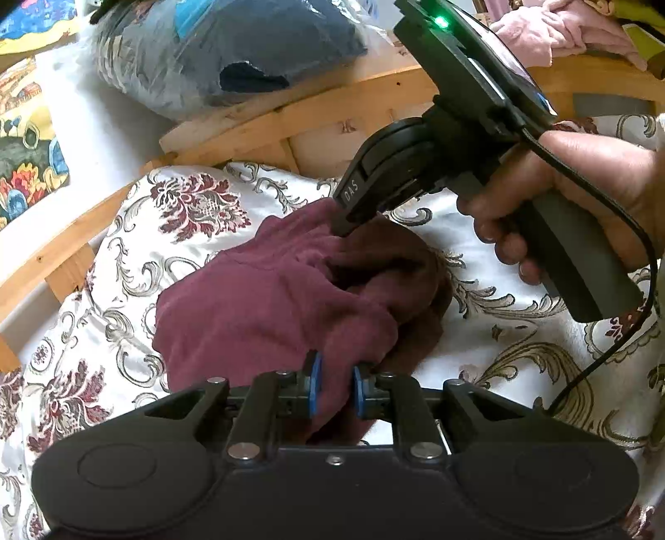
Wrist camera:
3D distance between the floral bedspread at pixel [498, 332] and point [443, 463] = 172 mm
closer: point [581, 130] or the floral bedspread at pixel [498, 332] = The floral bedspread at pixel [498, 332]
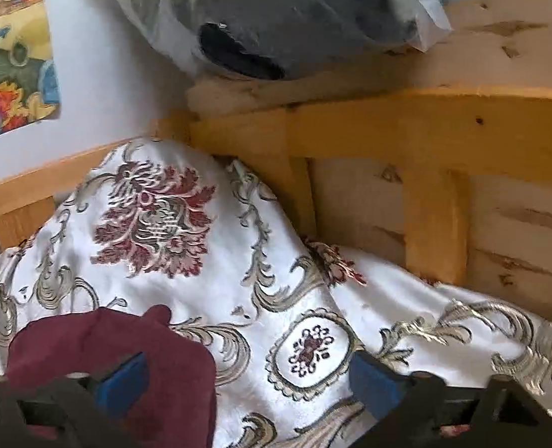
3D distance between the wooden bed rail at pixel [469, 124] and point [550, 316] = 147 mm
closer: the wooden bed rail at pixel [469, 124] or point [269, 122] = The wooden bed rail at pixel [469, 124]
